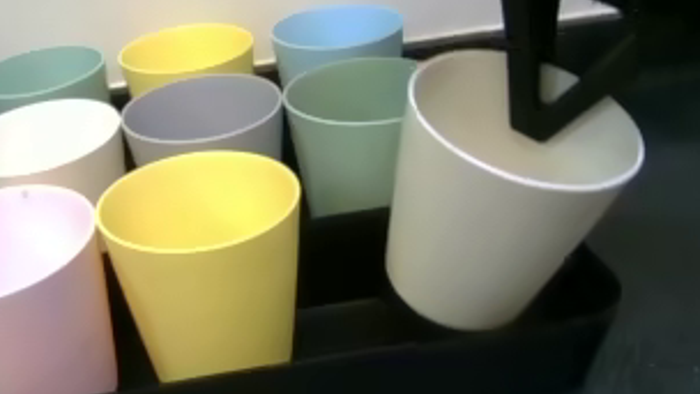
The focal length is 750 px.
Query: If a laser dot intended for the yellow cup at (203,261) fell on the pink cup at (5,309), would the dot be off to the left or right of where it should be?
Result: left
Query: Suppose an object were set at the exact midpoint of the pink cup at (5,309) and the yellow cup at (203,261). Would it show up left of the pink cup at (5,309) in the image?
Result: no
